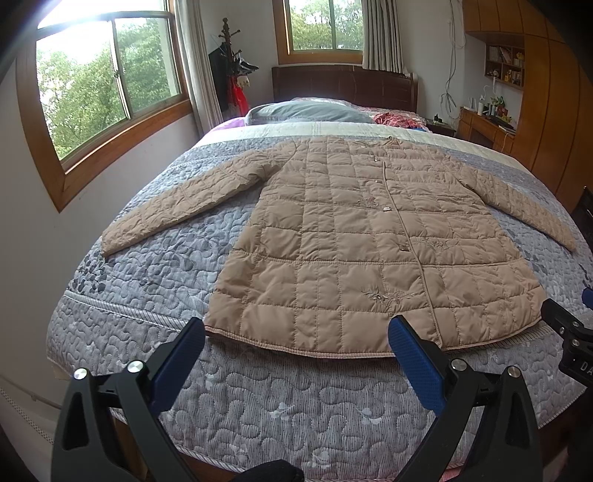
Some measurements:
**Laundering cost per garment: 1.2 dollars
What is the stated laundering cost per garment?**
The stated laundering cost is 1.2 dollars per garment.

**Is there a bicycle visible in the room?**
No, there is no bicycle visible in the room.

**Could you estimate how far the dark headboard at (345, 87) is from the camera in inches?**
81.6

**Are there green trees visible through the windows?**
Yes, green trees are visible through the windows.

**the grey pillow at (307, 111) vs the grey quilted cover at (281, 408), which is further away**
grey pillow

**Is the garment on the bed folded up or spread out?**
The garment is spread out flat on the bed.

